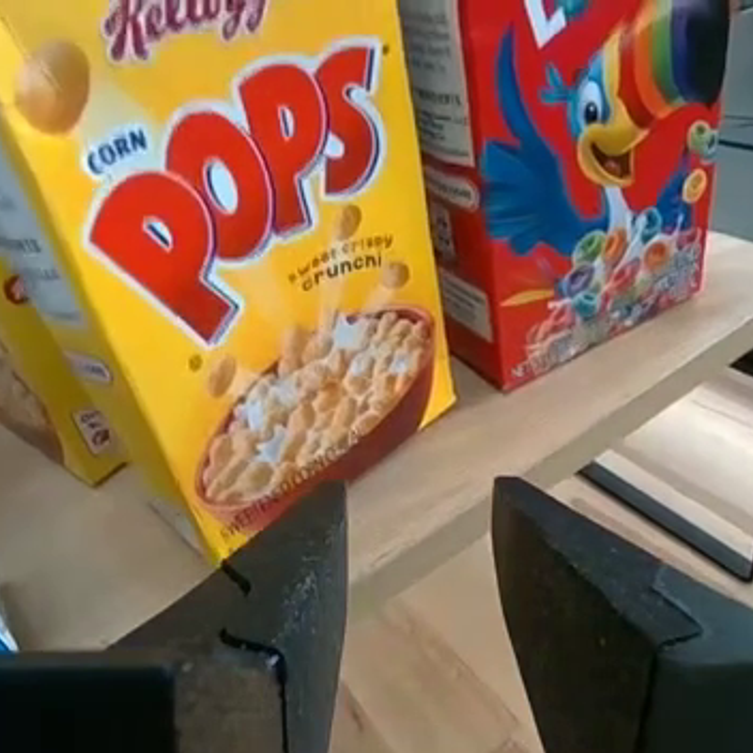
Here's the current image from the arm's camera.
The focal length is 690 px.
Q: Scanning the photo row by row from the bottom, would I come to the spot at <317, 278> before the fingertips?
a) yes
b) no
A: b
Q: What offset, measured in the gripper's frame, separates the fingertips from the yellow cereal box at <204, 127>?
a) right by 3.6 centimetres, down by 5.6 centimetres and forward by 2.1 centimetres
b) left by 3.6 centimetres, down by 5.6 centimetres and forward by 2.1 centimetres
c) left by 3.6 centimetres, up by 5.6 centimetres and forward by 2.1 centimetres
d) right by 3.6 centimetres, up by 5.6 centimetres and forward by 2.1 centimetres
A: c
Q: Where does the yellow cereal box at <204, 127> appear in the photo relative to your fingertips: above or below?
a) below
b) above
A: b
